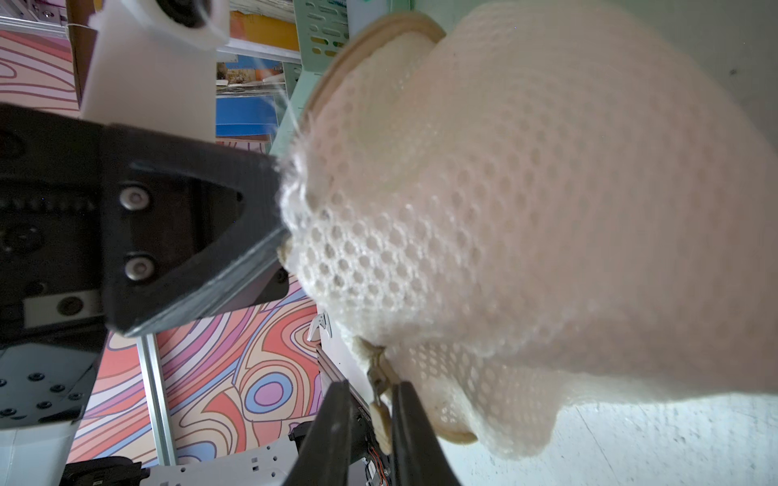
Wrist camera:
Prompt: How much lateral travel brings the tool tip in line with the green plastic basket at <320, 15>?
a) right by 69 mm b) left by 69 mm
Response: b)

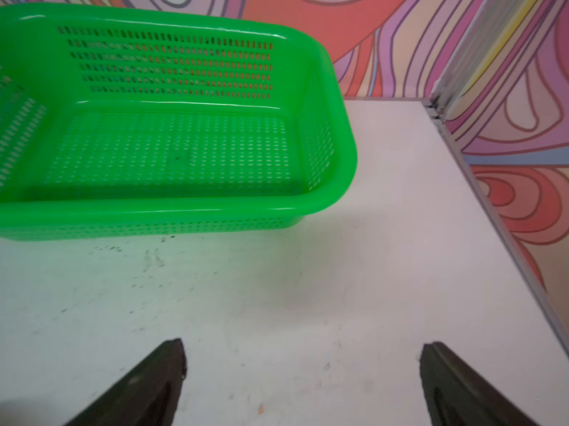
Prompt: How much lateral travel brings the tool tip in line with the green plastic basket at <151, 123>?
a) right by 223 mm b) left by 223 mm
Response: b)

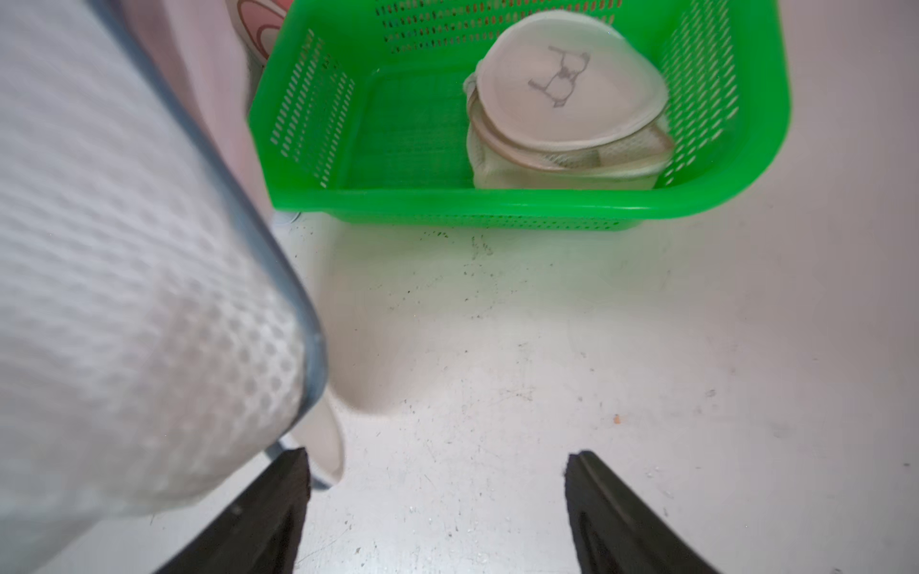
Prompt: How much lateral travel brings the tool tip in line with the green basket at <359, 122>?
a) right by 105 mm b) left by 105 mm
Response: b)

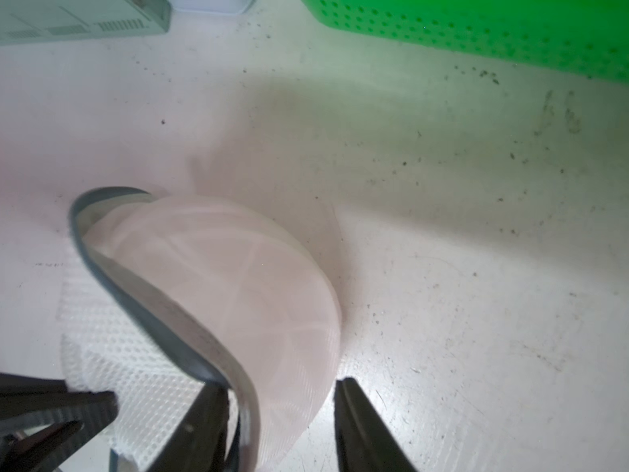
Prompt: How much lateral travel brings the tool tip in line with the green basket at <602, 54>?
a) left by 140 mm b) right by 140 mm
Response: b)

